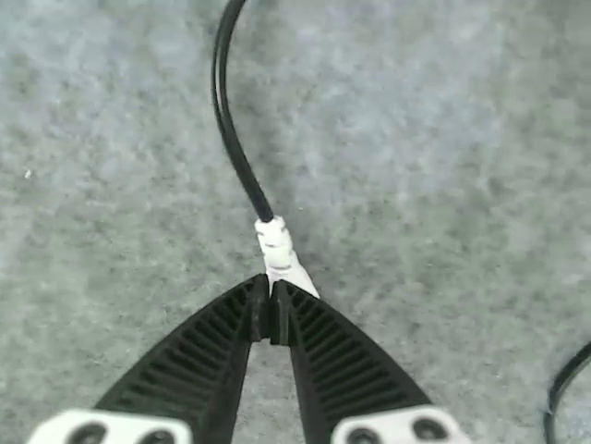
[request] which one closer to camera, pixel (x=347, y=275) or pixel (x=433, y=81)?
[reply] Pixel (x=433, y=81) is the nearer one.
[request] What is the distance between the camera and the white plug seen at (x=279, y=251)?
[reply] Around 13 centimetres.
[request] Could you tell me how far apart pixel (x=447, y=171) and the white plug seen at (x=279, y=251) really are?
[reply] roughly 6 centimetres
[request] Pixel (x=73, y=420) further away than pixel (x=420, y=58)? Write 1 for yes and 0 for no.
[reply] 0
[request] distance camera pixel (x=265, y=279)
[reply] Close to 13 centimetres.
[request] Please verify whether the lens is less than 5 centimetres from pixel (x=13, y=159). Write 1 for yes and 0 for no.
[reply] 0
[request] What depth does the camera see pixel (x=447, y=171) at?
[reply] About 13 centimetres.
